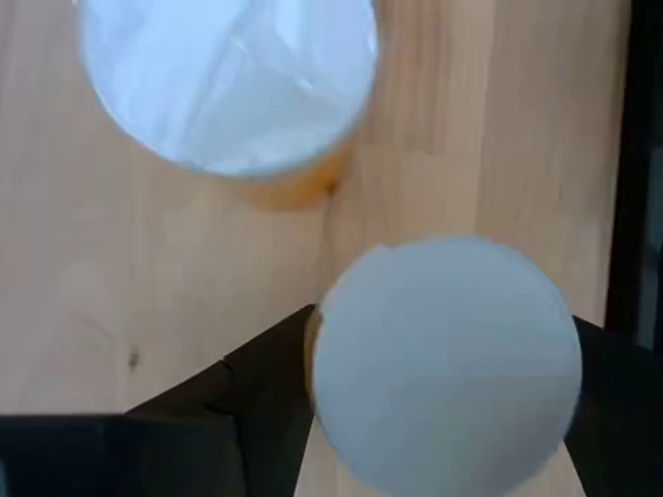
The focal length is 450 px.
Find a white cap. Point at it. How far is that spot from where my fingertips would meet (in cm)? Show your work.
Where the fingertips would meet: at (426, 331), depth ≈ 11.0 cm
White cap: at (446, 359), depth ≈ 7.4 cm
Forward = object depth − fingertip depth = 7.4 − 11.0 = -3.6 cm
Right of the fingertips ≈ 0.0 cm
Down from the fingertips ≈ -0.1 cm
Distance = √(forward² + right² + down²) = √((-3.6)² + 0.0² + (-0.1)²) = 3.6 cm
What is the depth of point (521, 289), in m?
0.076
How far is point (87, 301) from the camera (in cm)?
13.1
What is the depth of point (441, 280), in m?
0.076
